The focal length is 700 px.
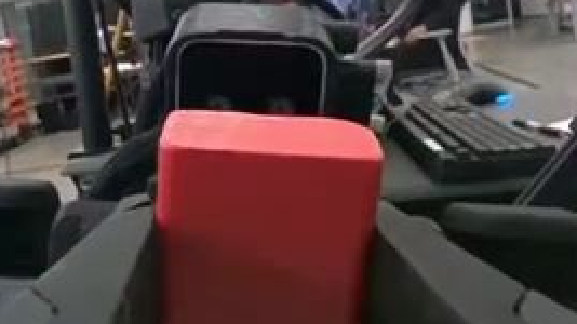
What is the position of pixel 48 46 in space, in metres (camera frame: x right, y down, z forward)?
(-1.900, -0.913, 5.303)

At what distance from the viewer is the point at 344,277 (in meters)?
0.102

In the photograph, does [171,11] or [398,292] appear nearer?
[398,292]

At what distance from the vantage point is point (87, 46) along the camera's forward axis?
1052 millimetres

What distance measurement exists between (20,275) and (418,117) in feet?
3.545

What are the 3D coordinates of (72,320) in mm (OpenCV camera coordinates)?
(-21, 15, 67)

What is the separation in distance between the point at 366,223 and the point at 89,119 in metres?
1.043

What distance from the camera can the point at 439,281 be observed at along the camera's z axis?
0.081m

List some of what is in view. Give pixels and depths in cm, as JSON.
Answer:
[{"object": "red block", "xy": [264, 253], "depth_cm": 10.1}]

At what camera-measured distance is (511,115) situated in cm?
119.6

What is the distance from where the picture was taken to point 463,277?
0.083 m

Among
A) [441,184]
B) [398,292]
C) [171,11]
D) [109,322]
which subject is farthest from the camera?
[441,184]

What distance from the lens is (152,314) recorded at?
99 mm

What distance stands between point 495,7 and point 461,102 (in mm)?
4566

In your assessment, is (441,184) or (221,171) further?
(441,184)

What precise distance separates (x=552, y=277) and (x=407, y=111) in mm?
1090

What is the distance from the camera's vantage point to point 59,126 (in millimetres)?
5570

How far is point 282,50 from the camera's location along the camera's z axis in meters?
0.206
